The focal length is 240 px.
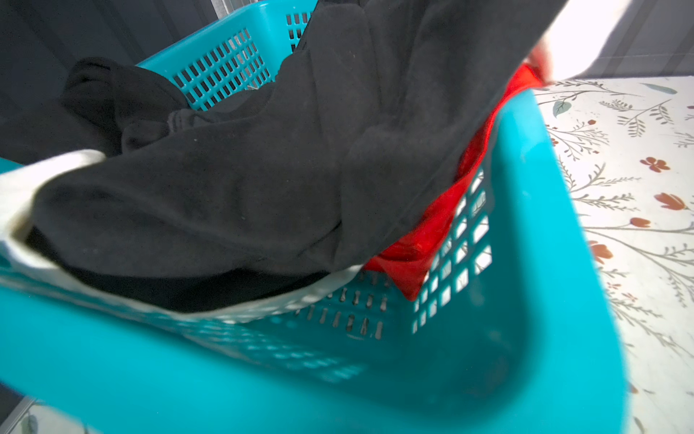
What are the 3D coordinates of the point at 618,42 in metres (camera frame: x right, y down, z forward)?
(0.322, -0.194, 0.288)

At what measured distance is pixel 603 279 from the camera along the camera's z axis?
0.146 metres

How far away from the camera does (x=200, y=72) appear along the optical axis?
22.1 cm

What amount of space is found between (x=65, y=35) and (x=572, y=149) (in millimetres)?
444

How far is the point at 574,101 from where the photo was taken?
0.258m

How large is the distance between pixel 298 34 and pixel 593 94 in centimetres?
34.3

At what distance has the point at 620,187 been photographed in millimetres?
184

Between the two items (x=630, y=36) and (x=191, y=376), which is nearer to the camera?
(x=191, y=376)

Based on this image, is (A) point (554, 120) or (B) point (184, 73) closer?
(B) point (184, 73)

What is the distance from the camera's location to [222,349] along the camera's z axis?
2.56 inches

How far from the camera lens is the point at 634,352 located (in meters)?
0.123

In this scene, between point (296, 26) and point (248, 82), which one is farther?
point (296, 26)

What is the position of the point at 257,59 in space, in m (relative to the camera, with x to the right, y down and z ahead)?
(-0.109, -0.179, 0.295)

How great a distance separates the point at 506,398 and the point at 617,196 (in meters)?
0.224

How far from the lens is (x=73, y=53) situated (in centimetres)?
20.7

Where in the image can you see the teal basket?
(526,263)

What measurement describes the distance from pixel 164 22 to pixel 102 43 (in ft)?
0.255

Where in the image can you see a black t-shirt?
(263, 169)

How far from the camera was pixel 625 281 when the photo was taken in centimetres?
14.4
